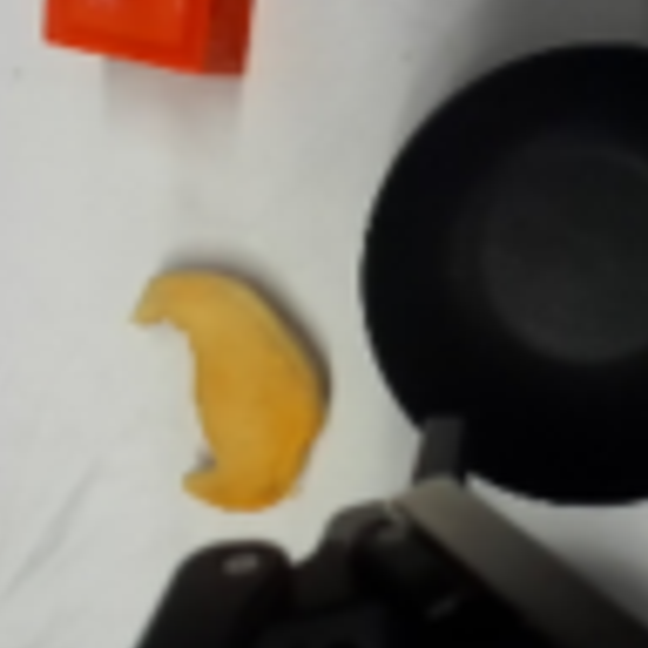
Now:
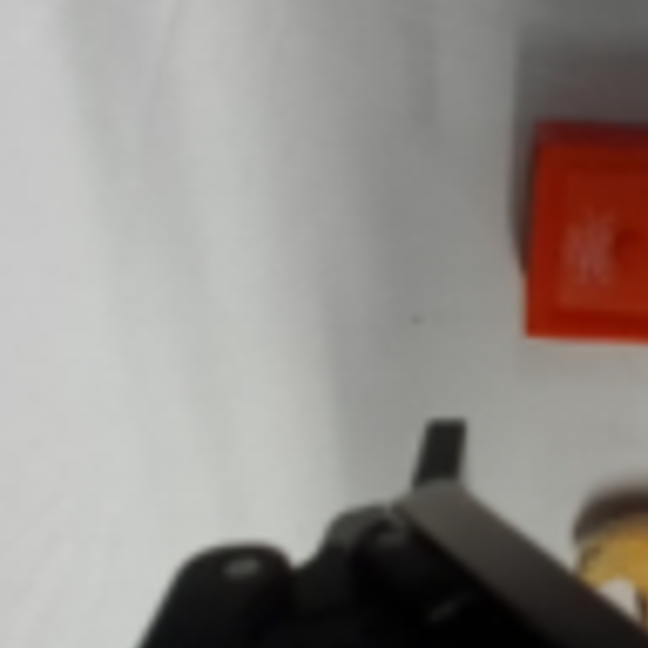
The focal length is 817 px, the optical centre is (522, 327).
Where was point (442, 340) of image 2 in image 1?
[38, 95]
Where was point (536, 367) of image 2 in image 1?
[119, 131]
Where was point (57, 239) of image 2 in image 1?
out of view
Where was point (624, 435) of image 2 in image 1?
[194, 204]
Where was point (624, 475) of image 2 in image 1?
[194, 242]
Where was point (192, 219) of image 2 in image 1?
out of view
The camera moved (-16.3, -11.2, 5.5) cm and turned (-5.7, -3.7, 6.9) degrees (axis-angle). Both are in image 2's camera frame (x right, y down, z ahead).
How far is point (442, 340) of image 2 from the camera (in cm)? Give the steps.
Match in image 1: (38, 95)
Lens distortion: small
Without the rotation = (38, 95) rotated by (5.7, 3.7, -6.9) degrees = (65, 72)
Shift in x = 65 − 442 = -377 px
Pixels from centre = 65 − 522 = -457 px
Depth = (focal length × move right − pixels from centre × move ahead) / shift = (817 × (-16.3) − (-457) × 5.5) / (-377) = (-13317.1 − (-2513.5)) / (-377) = -10803.6 / (-377) = 28.7 cm
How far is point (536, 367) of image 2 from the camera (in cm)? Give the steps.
Match in image 1: (119, 131)
Lens distortion: small
Without the rotation = (119, 131) rotated by (5.7, 3.7, -6.9) degrees = (148, 97)
Shift in x = 148 − 536 = -388 px
Pixels from centre = 148 − 522 = -374 px
Depth = (focal length × move right − pixels from centre × move ahead) / shift = (817 × (-16.3) − (-374) × 5.5) / (-388) = (-13317.1 − (-2057)) / (-388) = -11260.1 / (-388) = 29.0 cm
